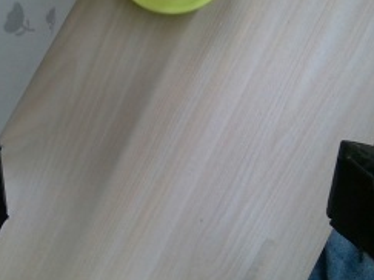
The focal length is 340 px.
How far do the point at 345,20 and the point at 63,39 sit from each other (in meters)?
0.224

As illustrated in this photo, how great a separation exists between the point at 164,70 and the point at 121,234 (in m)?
0.133

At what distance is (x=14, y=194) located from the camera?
0.248 meters

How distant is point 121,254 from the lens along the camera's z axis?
0.255 metres

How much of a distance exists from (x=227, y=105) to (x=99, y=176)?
114 millimetres

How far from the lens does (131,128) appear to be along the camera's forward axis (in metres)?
0.260

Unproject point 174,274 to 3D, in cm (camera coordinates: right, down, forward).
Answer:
(-1.0, 10.3, 25.8)

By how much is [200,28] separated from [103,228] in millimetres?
176

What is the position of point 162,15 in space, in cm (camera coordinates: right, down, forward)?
(-2.0, -10.0, 26.7)

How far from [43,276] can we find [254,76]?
8.95 inches

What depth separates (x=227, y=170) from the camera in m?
0.267

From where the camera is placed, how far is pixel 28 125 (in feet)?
0.826

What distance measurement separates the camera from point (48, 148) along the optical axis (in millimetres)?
253

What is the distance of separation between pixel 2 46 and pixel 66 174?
0.108 m

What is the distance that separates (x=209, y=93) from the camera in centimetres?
26.8

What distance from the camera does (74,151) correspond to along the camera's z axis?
25.5 centimetres

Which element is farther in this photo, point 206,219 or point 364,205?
point 206,219

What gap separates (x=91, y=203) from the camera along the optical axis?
0.834 feet

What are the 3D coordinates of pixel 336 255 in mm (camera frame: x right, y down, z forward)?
(125, 99, 307)

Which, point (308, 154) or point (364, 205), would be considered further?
point (308, 154)
